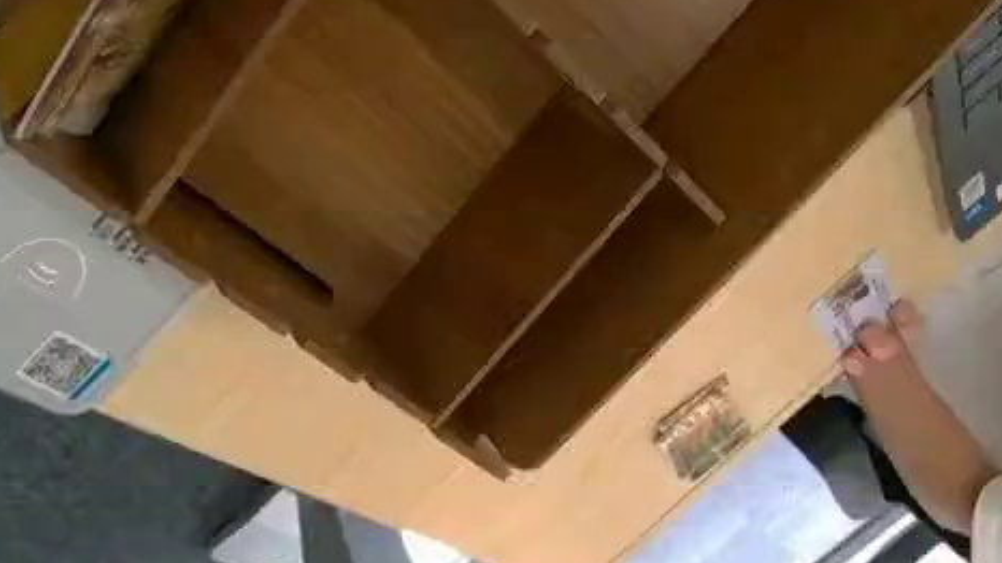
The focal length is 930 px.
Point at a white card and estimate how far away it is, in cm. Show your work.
Location: (859, 299)
Endpoints: (824, 335), (887, 279)
Apparent size = √((887 − 824)² + (335 − 279)²) = 84 px
Real size ≈ 5.0 cm
Depth = focal length × real size / apparent size = 930 × 5.0 / 84 = 55.4 cm
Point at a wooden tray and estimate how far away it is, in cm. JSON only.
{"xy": [478, 117], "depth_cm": 28.1}
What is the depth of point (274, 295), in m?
0.27
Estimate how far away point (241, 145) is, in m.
0.27
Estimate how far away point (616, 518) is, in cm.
65.1
